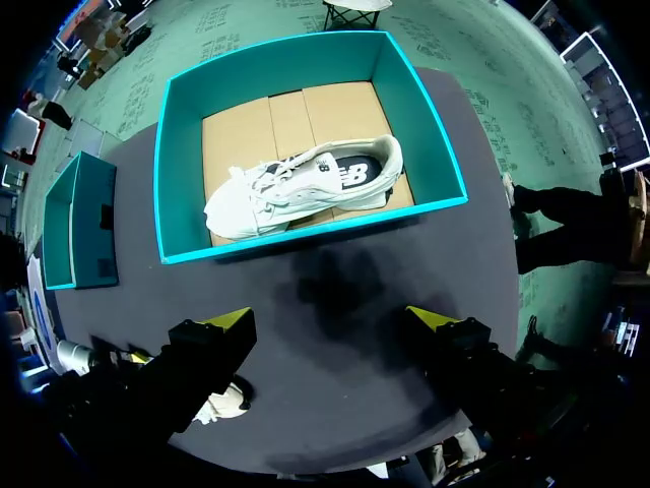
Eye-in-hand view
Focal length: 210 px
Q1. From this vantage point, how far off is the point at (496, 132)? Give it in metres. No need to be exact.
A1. 1.22

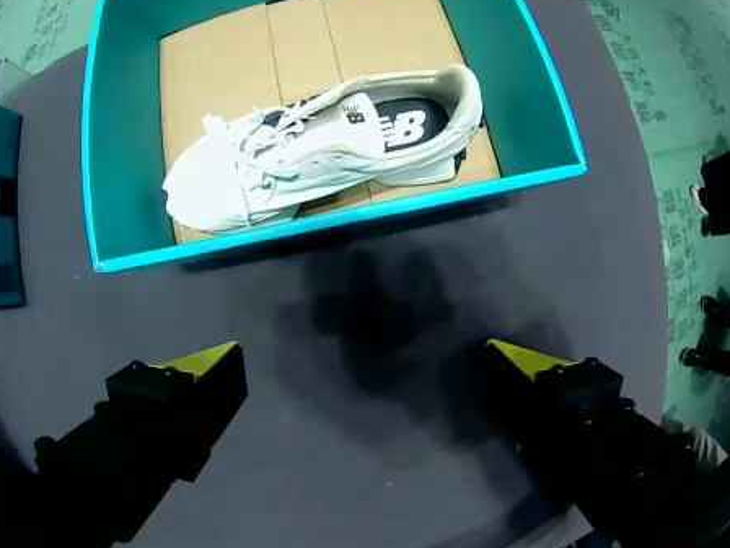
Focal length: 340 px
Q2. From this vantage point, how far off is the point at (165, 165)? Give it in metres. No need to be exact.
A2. 0.32

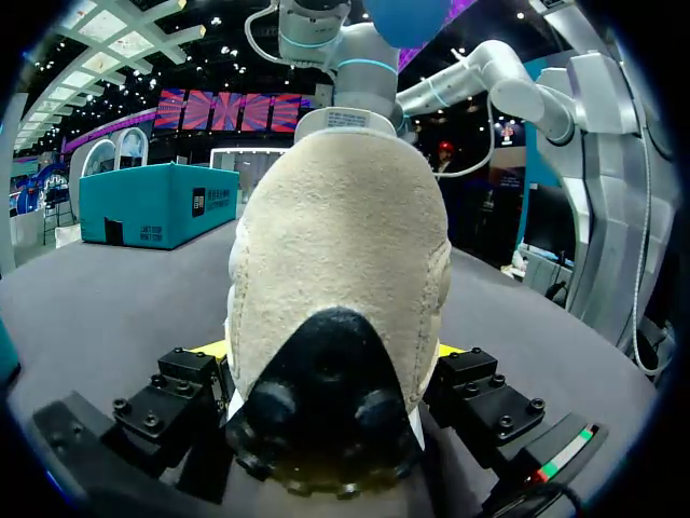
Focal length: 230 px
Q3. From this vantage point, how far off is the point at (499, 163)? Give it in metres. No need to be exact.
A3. 3.52

